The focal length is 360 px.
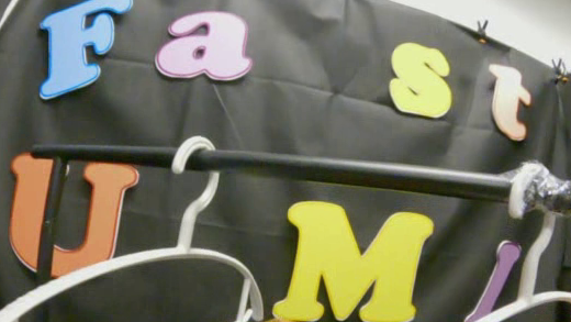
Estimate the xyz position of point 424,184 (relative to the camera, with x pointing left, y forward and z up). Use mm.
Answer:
(-75, 182, -12)

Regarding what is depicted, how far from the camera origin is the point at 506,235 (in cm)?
74.2

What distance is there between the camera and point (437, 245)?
0.70 meters

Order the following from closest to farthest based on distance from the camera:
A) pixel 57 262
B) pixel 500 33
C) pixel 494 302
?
pixel 57 262, pixel 494 302, pixel 500 33

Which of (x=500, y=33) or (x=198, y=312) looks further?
(x=500, y=33)

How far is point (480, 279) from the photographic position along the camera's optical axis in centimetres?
70.8

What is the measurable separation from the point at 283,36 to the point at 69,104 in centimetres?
49.1

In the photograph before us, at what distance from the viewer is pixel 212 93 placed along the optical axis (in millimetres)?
697

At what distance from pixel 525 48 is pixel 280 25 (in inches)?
37.80

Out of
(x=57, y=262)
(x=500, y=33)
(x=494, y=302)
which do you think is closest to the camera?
(x=57, y=262)

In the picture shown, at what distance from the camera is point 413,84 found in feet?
2.57

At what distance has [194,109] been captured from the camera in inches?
26.93

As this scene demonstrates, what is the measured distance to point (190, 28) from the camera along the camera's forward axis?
720 mm

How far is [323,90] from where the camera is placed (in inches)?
29.28

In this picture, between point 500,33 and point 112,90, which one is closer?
point 112,90

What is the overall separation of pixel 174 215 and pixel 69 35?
0.54m

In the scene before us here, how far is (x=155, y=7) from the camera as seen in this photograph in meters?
0.72

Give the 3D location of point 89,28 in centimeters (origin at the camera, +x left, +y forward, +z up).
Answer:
(43.3, 67.2, 36.4)

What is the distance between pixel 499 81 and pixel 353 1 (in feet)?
1.49

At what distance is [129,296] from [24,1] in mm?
857

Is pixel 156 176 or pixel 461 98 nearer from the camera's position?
pixel 156 176

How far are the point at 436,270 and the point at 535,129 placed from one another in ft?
1.83

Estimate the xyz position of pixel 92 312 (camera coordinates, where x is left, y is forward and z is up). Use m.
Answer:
(0.365, 0.543, -0.316)
